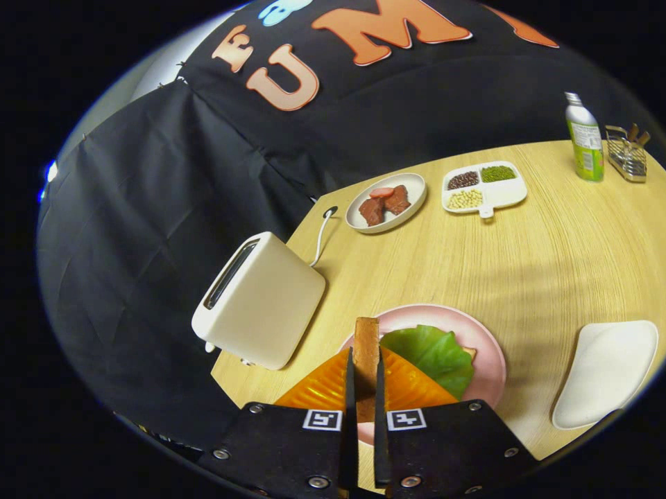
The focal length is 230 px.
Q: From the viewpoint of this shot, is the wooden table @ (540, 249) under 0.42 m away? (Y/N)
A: Y
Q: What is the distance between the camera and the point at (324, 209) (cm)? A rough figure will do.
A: about 73 cm
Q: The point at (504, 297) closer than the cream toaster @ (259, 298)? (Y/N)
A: Y
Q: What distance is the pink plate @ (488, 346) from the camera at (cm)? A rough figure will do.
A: about 16 cm
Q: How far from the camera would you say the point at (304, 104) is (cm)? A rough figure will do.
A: about 67 cm
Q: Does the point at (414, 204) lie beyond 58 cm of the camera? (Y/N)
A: N
